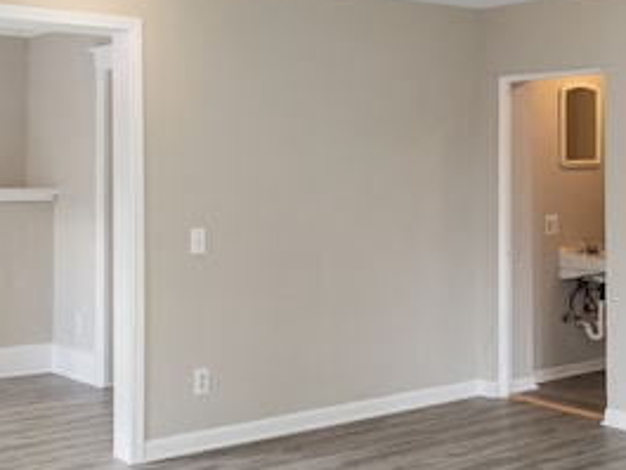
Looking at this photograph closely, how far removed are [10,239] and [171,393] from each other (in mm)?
2786

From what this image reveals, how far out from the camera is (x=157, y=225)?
5.17 m

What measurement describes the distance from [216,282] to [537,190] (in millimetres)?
2515

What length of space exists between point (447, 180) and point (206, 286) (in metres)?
1.80

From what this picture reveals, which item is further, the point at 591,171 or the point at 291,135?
the point at 591,171

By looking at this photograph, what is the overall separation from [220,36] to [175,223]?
0.98 meters

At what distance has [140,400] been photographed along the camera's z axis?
16.7 feet

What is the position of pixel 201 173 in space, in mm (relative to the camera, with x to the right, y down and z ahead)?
(-561, -311, 5321)

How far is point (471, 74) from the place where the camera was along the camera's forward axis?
6454mm

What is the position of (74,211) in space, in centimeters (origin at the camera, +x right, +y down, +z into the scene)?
(-168, -17, 744)

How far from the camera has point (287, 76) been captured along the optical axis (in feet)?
18.5

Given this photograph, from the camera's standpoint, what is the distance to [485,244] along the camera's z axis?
257 inches

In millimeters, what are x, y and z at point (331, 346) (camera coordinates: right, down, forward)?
(107, 621, 5853)

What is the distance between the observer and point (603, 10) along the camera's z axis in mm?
5697

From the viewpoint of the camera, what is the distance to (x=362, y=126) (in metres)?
5.97

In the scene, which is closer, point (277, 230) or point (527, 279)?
point (277, 230)

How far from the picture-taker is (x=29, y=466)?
5079 millimetres

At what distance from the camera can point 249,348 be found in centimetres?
552

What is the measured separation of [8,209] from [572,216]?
3955mm

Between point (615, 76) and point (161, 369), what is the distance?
9.44ft

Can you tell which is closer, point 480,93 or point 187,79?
point 187,79
